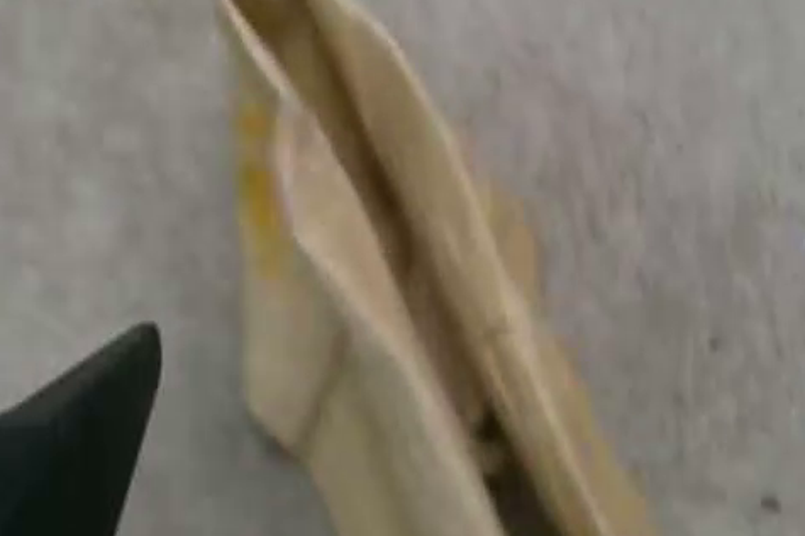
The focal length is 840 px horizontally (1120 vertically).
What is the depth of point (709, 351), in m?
0.232
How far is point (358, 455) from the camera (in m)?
0.183
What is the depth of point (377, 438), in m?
0.173
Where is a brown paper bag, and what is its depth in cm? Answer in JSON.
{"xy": [392, 329], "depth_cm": 16.7}
